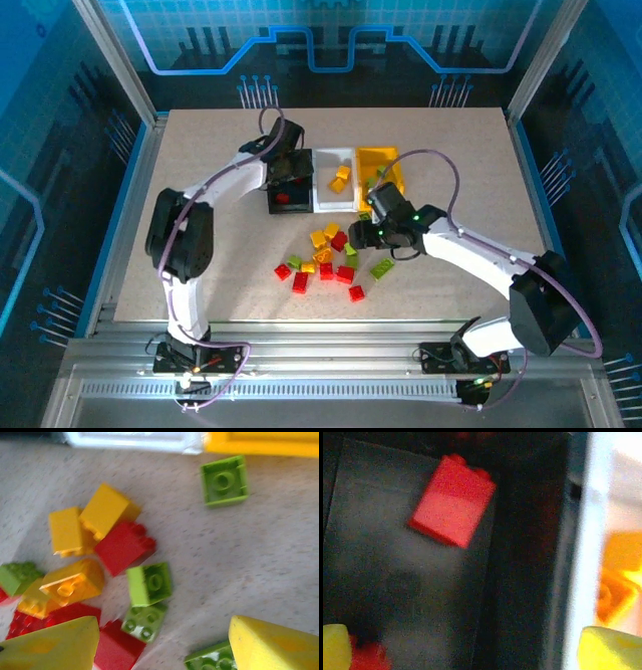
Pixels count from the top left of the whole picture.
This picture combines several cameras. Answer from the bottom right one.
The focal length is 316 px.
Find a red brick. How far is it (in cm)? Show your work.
Location: (452, 500)
Opposite edges: (426, 487), (481, 515)
Size in the image = √((481 − 426)² + (515 − 487)²) = 62 px
True size ≈ 3.2 cm
Distance from the camera = focal length × true size ÷ size in the image = 316 × 3.2 ÷ 62 = 16.3 cm
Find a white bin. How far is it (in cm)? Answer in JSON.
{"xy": [589, 535], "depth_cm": 13.2}
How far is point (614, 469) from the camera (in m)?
0.161
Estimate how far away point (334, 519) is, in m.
0.177
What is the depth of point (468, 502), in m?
0.164
